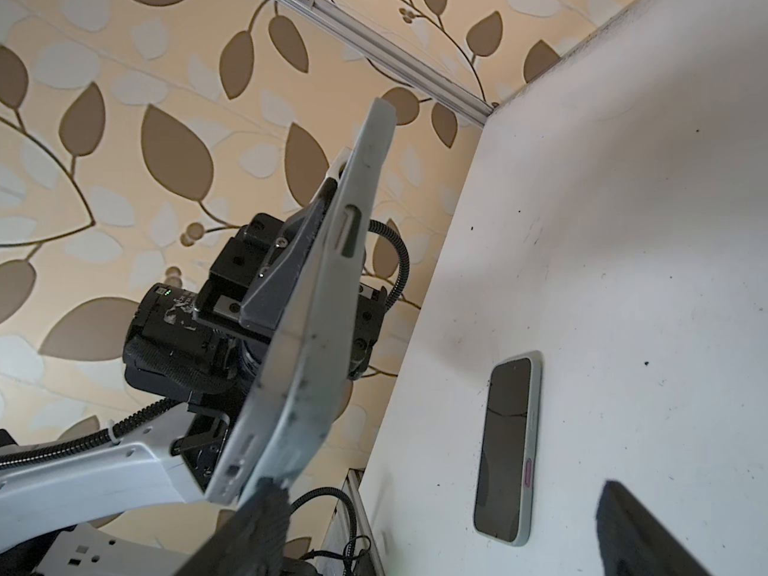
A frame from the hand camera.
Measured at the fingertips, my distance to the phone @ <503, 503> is 28.9 centimetres.
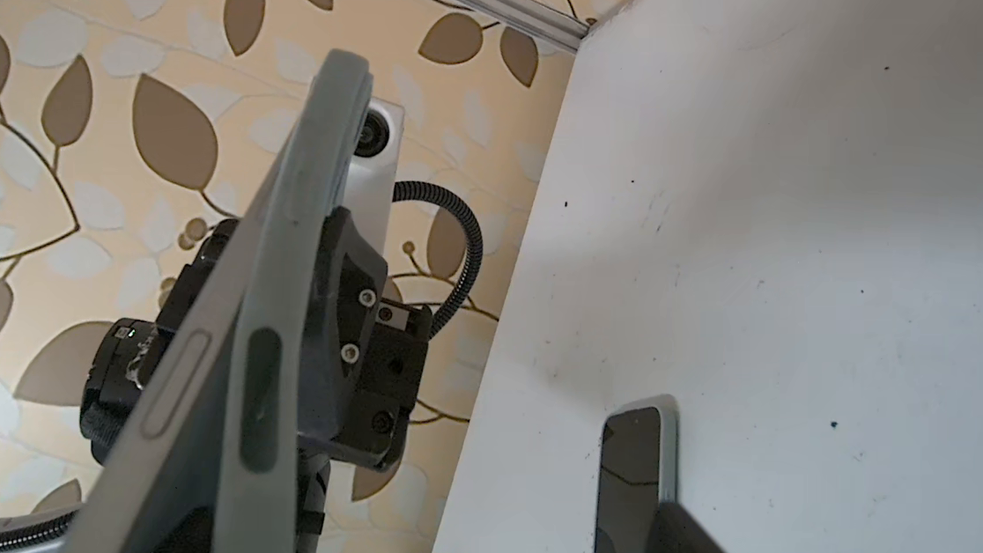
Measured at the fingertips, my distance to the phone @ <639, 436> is 34.5 centimetres.
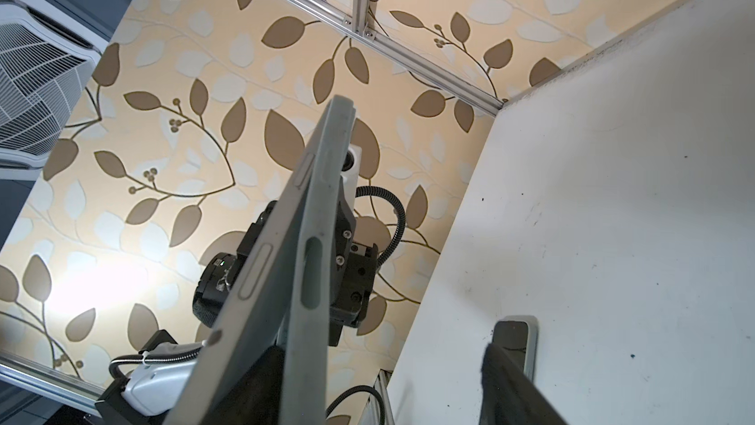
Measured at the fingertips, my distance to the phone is 34.8 centimetres.
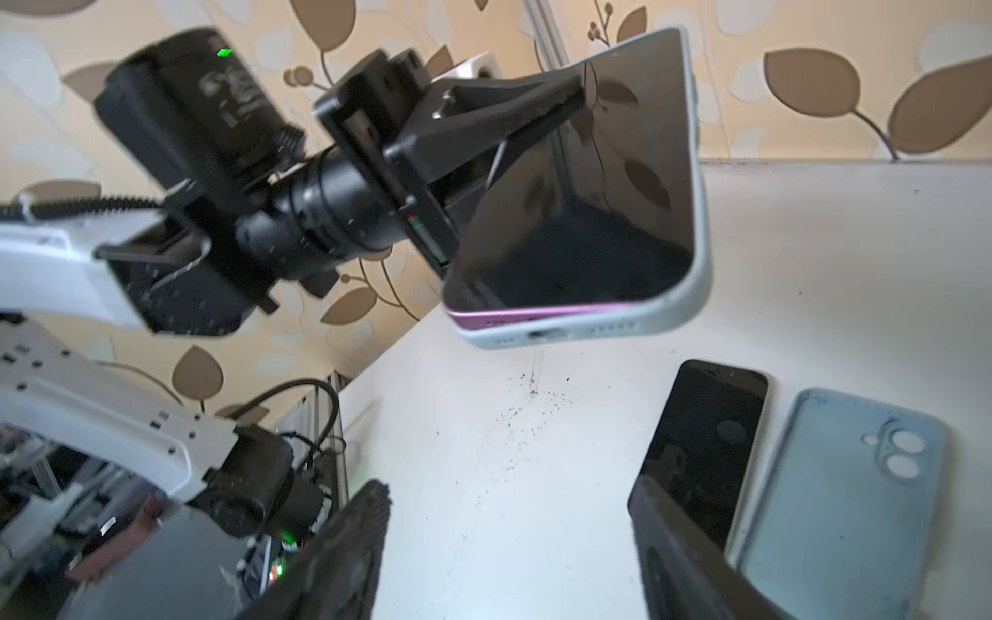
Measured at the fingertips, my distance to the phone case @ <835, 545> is 24.7 centimetres.
